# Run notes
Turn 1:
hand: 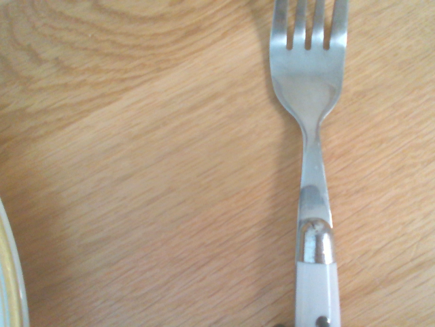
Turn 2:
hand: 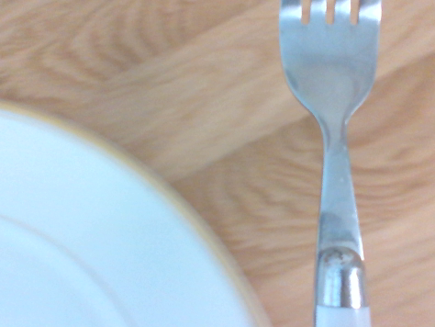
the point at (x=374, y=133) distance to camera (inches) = 8.6
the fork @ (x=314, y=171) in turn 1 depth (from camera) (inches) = 5.6
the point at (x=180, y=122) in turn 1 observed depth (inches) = 5.8
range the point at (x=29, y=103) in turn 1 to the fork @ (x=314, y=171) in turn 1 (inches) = 4.1
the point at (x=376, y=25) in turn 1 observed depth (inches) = 6.0
